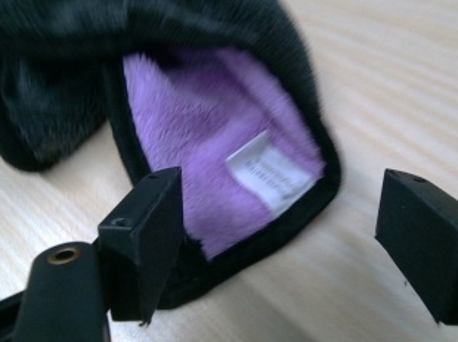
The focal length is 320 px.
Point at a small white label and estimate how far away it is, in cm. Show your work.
Location: (263, 170)
Endpoints: (242, 147), (297, 199)
Span in pixels = sqrt((297 - 242)^2 + (199 - 147)^2) = 76 px
True span ≈ 3.0 cm
Depth = focal length * true span / span in pixels = 320 * 3.0 / 76 = 12.6 cm
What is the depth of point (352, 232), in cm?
11.6
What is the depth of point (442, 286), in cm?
6.8
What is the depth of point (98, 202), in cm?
12.7
